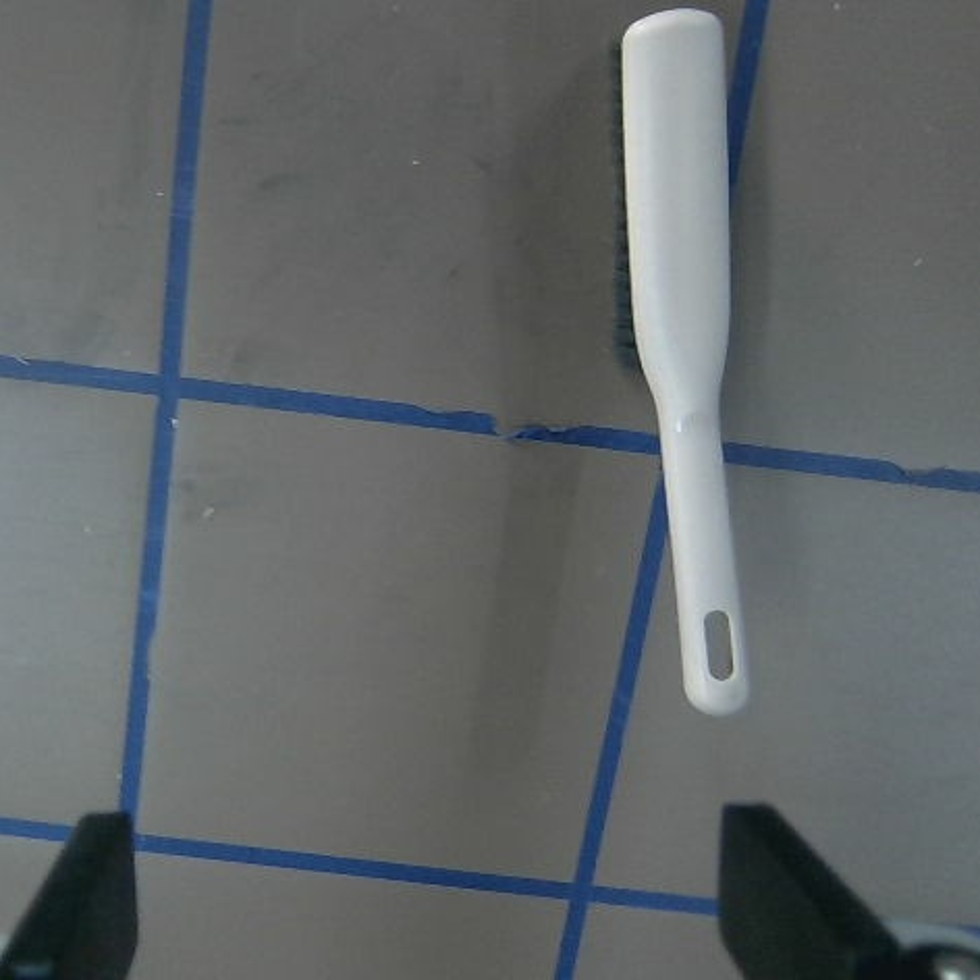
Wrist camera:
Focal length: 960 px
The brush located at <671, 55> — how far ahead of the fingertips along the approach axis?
I'd say 23.0 cm.

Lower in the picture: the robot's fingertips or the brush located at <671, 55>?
The robot's fingertips are lower in the picture.

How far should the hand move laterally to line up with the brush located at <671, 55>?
Should be 10.8 cm right.

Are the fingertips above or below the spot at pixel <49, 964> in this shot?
The fingertips appear above the spot at pixel <49, 964> in the shot.

